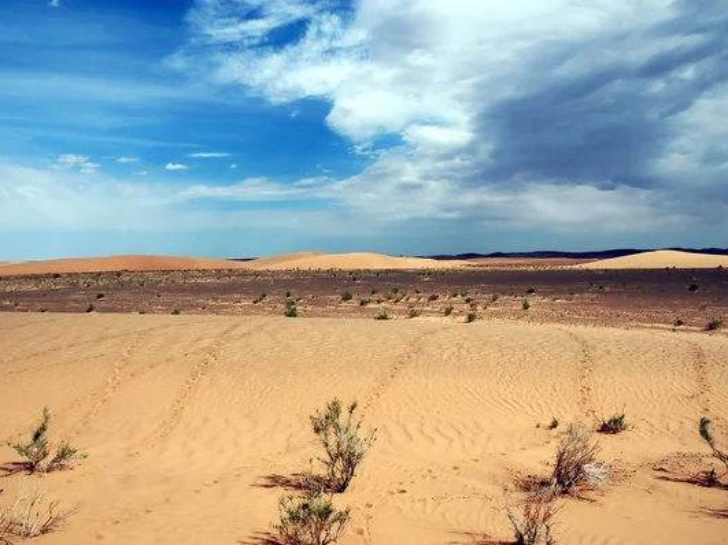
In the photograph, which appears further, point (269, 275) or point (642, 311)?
point (269, 275)

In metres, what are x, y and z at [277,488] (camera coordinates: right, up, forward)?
(-1.17, -2.91, 7.20)

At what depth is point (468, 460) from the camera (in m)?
8.27

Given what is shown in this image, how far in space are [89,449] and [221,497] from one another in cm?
338

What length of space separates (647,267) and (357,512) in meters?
80.1

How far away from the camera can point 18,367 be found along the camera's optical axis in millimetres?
12664

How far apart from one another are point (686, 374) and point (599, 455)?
16.9 ft

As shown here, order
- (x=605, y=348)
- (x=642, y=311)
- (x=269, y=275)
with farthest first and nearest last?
(x=269, y=275), (x=642, y=311), (x=605, y=348)

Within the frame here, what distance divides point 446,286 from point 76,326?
1171 inches

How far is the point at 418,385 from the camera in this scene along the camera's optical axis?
11.5 meters

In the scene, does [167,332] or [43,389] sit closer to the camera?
[43,389]

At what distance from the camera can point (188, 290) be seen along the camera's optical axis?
128ft

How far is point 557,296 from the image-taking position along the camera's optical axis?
32.4 m

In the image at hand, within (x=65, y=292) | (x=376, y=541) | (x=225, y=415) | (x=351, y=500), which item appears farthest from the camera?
(x=65, y=292)

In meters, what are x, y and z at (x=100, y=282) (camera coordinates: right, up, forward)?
(-25.04, -0.99, 50.28)

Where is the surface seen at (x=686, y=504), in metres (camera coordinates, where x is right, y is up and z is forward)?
(3.86, -2.79, 6.54)

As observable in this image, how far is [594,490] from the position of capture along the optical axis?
697cm

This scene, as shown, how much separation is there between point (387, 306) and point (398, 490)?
20526 mm

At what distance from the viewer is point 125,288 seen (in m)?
42.6

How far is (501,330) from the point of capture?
1605cm

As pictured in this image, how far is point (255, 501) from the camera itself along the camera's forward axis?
265 inches

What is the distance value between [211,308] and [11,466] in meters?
18.7

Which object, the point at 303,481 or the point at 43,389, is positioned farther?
the point at 43,389
